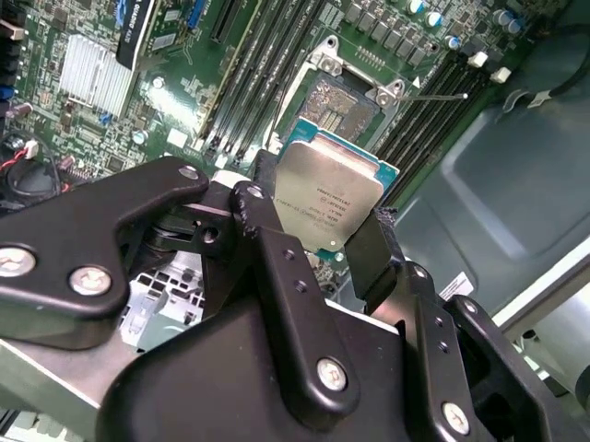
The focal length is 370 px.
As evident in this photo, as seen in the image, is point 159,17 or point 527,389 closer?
point 527,389

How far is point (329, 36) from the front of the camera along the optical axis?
241 mm

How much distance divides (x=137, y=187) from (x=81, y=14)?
22.3 centimetres

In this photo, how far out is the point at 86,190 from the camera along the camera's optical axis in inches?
3.04

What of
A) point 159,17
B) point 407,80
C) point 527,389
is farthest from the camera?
point 407,80

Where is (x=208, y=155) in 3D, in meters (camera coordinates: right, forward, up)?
(-0.063, 0.270, 0.047)

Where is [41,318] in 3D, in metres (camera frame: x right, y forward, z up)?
(-0.037, 0.053, -0.015)

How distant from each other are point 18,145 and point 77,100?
0.230ft

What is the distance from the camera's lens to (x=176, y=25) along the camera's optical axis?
210 mm

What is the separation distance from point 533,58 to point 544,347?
0.270 metres

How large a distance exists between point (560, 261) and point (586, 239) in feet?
0.040

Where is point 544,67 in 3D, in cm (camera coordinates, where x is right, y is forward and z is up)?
(15.8, 22.7, 9.6)

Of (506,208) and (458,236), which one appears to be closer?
(506,208)

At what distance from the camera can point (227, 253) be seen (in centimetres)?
10.7

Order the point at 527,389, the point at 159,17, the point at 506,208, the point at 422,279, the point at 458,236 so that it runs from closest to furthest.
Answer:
the point at 527,389
the point at 422,279
the point at 159,17
the point at 506,208
the point at 458,236

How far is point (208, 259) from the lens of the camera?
108 millimetres

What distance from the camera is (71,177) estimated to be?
293mm

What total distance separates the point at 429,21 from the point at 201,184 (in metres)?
0.207

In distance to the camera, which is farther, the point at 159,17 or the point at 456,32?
the point at 456,32

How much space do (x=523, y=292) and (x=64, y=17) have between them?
0.311 m

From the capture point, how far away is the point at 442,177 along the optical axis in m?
0.277

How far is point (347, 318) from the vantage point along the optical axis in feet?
0.291

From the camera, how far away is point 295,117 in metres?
0.268
